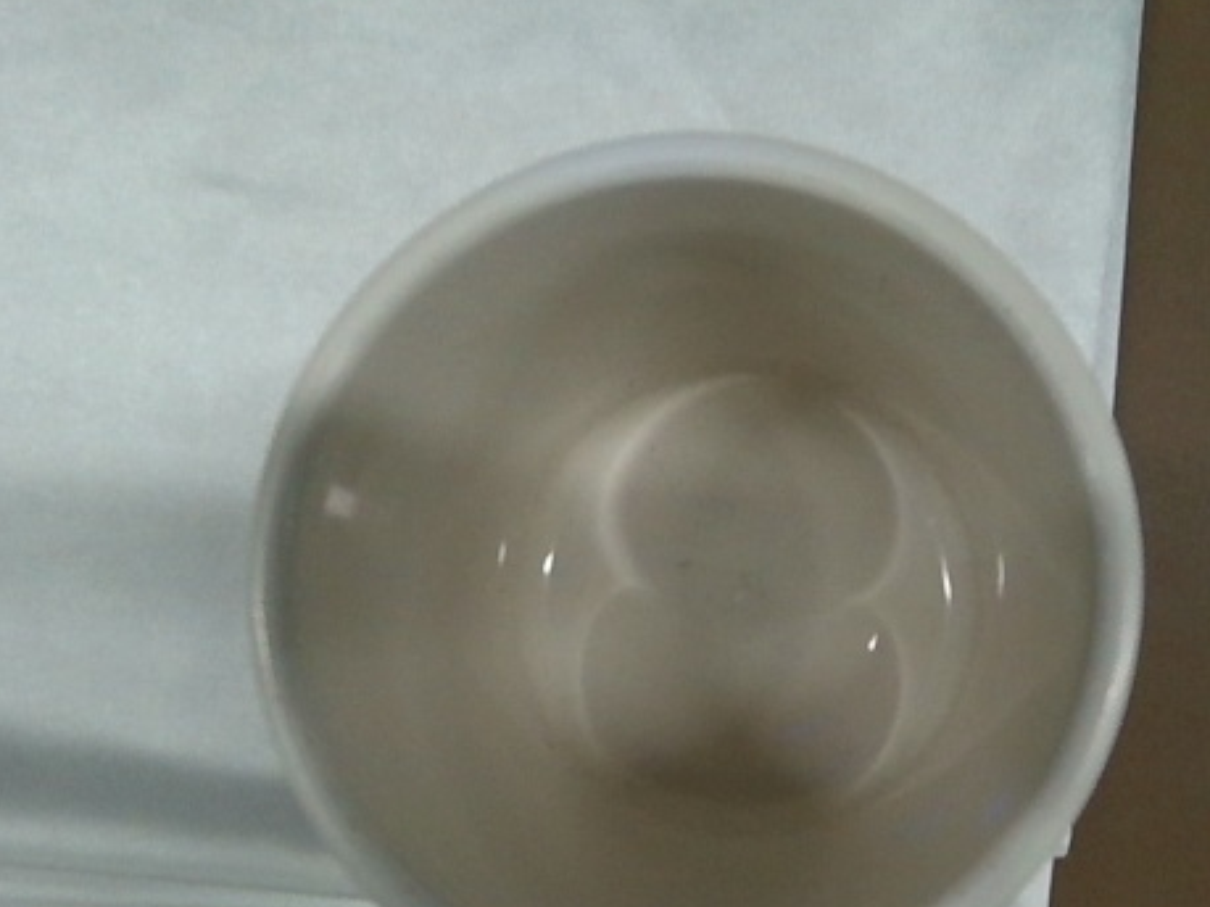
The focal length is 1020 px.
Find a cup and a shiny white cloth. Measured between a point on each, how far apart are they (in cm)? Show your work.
Cup: pixel (699, 544), depth ~ 19.3 cm
Shiny white cloth: pixel (177, 133), depth ~ 28.6 cm
Gap across the image ~ 19.3 cm
Depth gap = 28.6 - 19.3 = 9.3 cm
Total distance = sqrt(gap across the image**2 + depth gap**2) = sqrt(19.3**2 + 9.3**2) = 21.4 cm
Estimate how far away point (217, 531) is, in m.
0.292
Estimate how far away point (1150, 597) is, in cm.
31.1
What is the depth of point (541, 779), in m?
0.169
